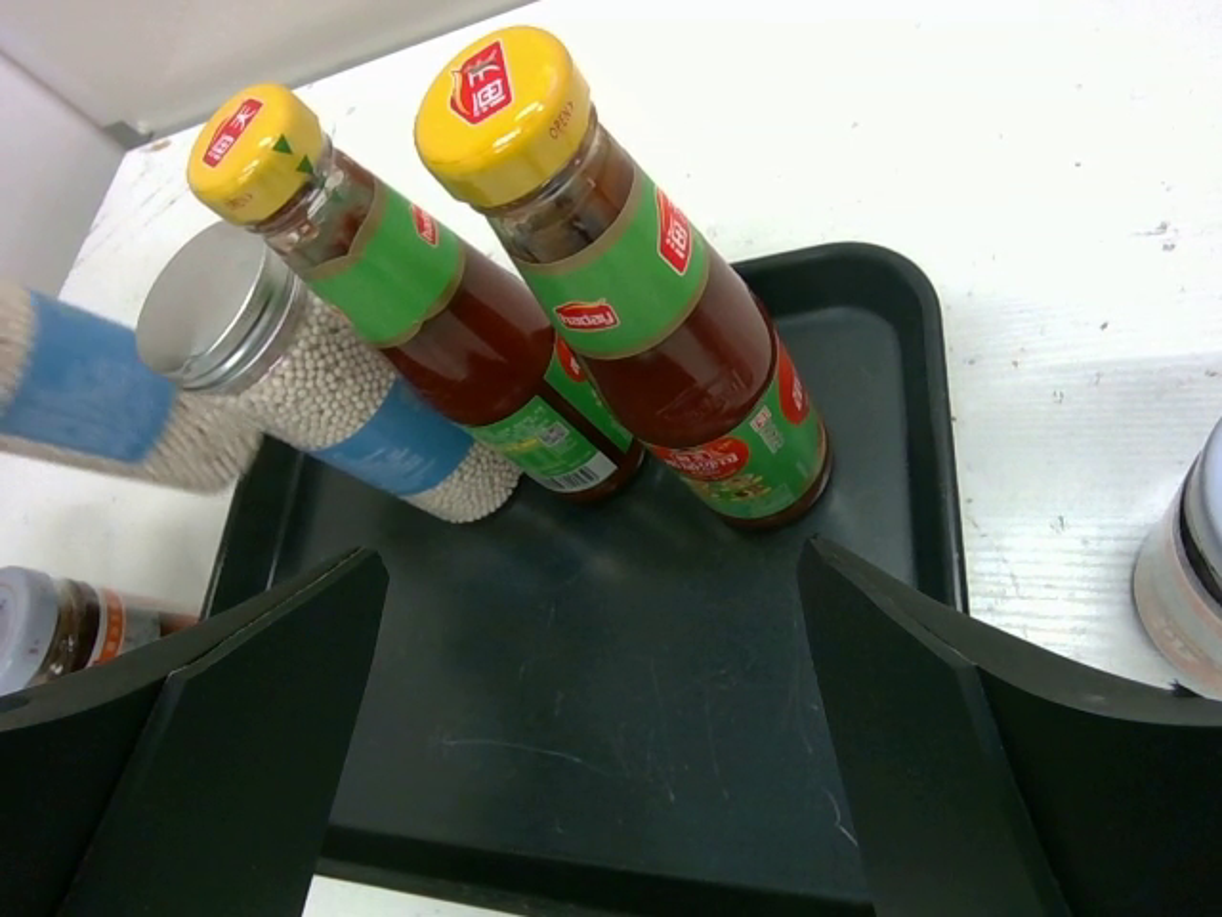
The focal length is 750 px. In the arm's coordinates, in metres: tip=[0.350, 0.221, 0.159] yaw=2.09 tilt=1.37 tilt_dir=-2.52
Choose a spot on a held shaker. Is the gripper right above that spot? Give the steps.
Held shaker: at (86, 398)
Where the gripper would land: (779, 684)
Gap right in the image ≈ -0.195 m
Gap up in the image ≈ 0.091 m
Image right, in the arm's axes = (cos(yaw), sin(yaw)) = (cos(2.09), sin(2.09)) = (-0.496, 0.868)
Image up, in the arm's axes = (-sin(yaw), cos(yaw)) = (-0.868, -0.496)
Move = gap right · image right + gap up · image up = -0.195 · (-0.496, 0.868) + 0.091 · (-0.868, -0.496) = (0.018, -0.214) m
Goal = tip + move = (0.350, 0.221) + (0.018, -0.214) = (0.368, 0.007) m
Length of the move = √(0.018² + (-0.214)²) = 0.215 m
Lined up (within 0.02 m)? 0.215 ≥ 0.02, so no
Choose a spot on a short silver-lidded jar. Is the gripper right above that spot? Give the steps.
Short silver-lidded jar: at (58, 621)
Where the gripper would land: (779, 684)
Gap right in the image ≈ -0.283 m
Gap up in the image ≈ 0.037 m
Image right, in the arm's axes = (cos(yaw), sin(yaw)) = (cos(2.09), sin(2.09)) = (-0.496, 0.868)
Image up, in the arm's axes = (-sin(yaw), cos(yaw)) = (-0.868, -0.496)
Move = gap right · image right + gap up · image up = -0.283 · (-0.496, 0.868) + 0.037 · (-0.868, -0.496) = (0.108, -0.264) m
Goal = tip + move = (0.350, 0.221) + (0.108, -0.264) = (0.458, -0.043) m
Length of the move = √(0.108² + (-0.264)²) = 0.285 m
Lined up (within 0.02 m)? 0.285 ≥ 0.02, so no
